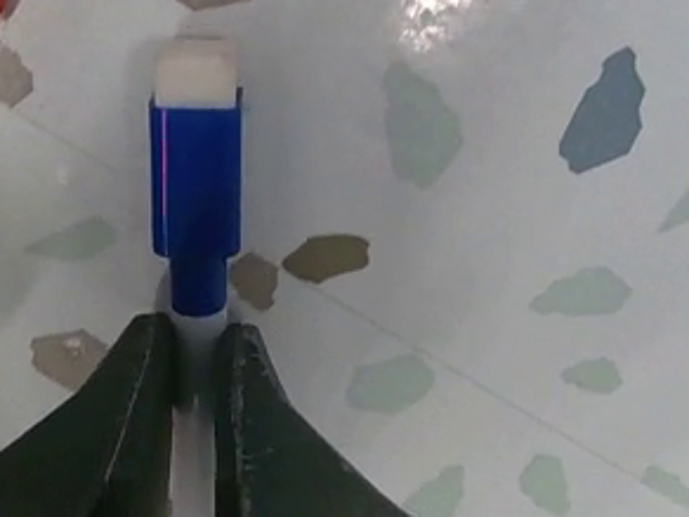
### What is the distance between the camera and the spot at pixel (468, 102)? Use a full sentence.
Relative to the camera, the spot at pixel (468, 102) sits at a depth of 140 millimetres.

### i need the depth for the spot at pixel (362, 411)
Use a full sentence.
The spot at pixel (362, 411) lies at roughly 164 millimetres from the camera.

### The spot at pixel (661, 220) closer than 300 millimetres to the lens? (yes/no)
Yes.

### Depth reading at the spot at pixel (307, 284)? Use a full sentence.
The depth of the spot at pixel (307, 284) is 152 millimetres.

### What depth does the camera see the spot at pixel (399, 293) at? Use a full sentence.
The camera sees the spot at pixel (399, 293) at a depth of 154 millimetres.

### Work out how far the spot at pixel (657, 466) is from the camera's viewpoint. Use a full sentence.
The spot at pixel (657, 466) lies at roughly 173 millimetres from the camera.

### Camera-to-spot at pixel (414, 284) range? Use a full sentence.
The spot at pixel (414, 284) has a depth from the camera of 153 millimetres.

